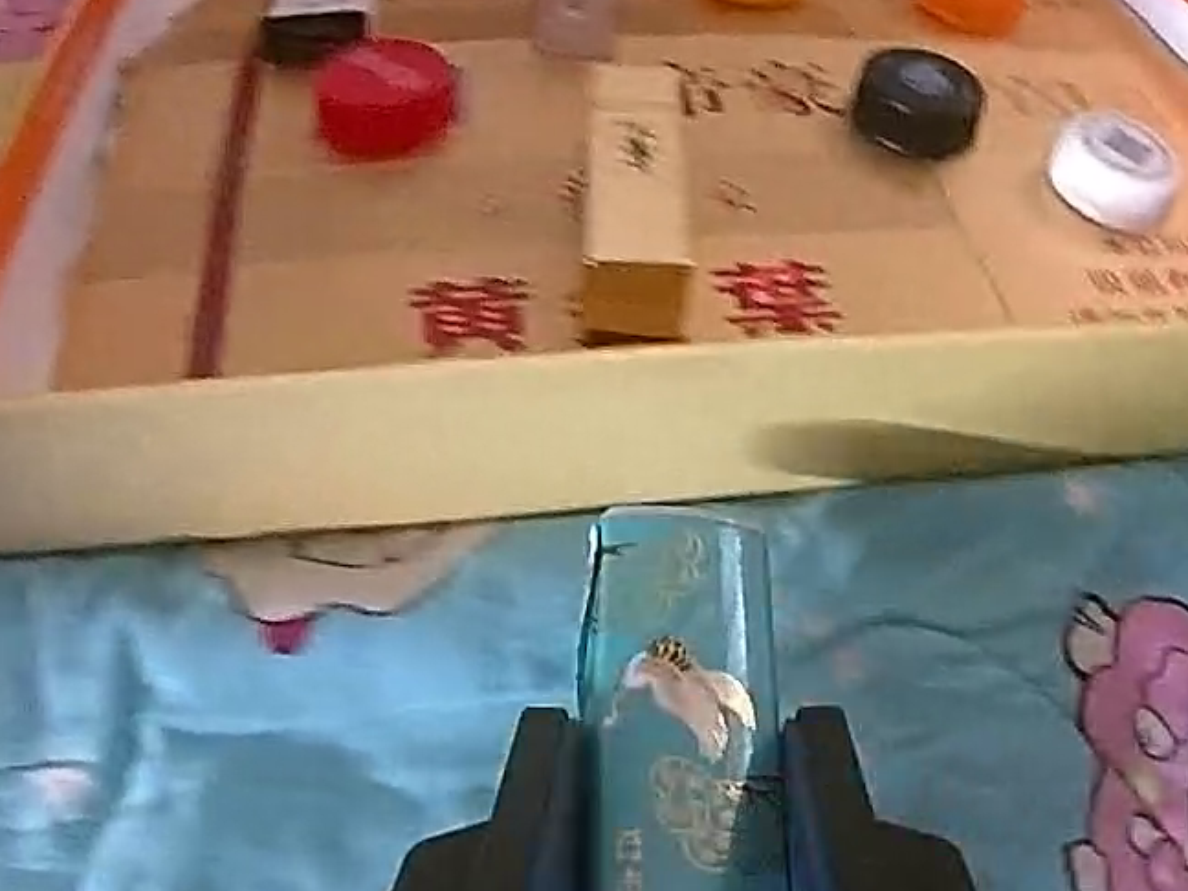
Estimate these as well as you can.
To grab the black cap near column 919, row 99, should the gripper move toward the right or left side of the image? -> right
Suppose the black cap near column 919, row 99 and the white cap near column 1111, row 160 trade spots. Would the black cap near column 919, row 99 then be the one farther left in the image? -> no
Would taping a card over the right half of the image leave the red cap near column 387, row 99 mostly uncovered? -> yes
Which border of the image, left or right, is nearer to the red cap near column 387, row 99? -> left
Is a small rightward camera yaw a good way to centre the white cap near column 1111, row 160? -> yes
